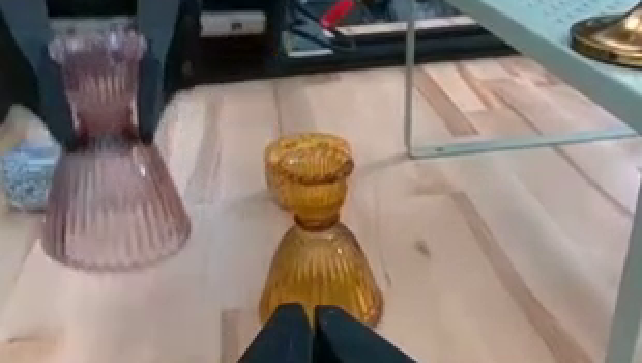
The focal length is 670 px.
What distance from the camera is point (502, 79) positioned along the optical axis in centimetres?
71.6

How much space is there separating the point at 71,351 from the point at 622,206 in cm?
36.9

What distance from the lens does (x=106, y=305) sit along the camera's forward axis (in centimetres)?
39.2

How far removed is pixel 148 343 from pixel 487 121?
38.3 cm

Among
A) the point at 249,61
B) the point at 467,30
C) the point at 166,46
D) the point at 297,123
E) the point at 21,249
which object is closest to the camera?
the point at 166,46

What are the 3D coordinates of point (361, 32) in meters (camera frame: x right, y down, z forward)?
(0.046, -0.176, 0.826)

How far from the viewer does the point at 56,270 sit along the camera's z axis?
42.6cm

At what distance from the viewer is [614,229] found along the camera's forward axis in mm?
450

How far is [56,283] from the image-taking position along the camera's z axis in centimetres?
41.4

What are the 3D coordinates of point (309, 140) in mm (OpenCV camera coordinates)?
(-7, -22, 362)

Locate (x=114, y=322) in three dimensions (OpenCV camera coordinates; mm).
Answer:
(-120, 82, 377)

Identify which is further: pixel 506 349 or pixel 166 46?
pixel 506 349

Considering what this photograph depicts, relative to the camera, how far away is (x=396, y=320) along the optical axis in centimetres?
37.3

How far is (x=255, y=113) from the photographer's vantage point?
0.671 metres

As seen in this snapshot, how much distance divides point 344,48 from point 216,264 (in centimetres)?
41.8

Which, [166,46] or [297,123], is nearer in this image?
[166,46]

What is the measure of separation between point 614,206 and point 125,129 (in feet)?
1.128

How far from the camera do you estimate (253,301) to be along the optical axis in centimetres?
39.0

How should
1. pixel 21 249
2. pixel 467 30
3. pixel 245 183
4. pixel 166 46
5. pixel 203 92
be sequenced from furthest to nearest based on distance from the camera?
pixel 467 30, pixel 203 92, pixel 245 183, pixel 21 249, pixel 166 46

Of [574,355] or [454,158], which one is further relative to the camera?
[454,158]

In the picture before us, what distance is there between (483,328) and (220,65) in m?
0.195

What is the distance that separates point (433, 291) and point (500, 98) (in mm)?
323

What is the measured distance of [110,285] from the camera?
0.410 m
